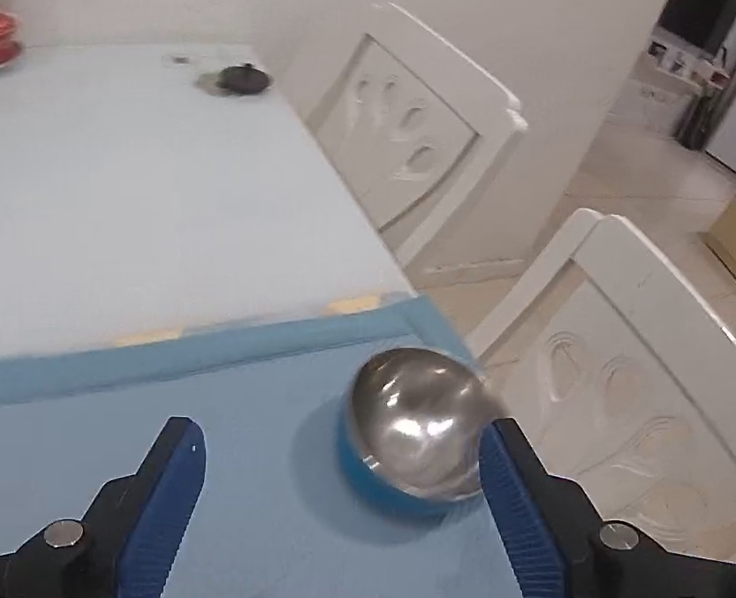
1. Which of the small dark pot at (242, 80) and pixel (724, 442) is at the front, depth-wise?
Pixel (724, 442), by the look of it.
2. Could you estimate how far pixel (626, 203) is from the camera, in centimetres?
Pixel (626, 203) sits about 276.1cm away.
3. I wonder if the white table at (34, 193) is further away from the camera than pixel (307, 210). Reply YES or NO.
NO.
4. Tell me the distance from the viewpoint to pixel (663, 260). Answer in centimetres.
41.0cm from the camera.
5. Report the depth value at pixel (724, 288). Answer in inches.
The depth is 98.5in.
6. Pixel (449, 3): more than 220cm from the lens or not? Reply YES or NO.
NO.
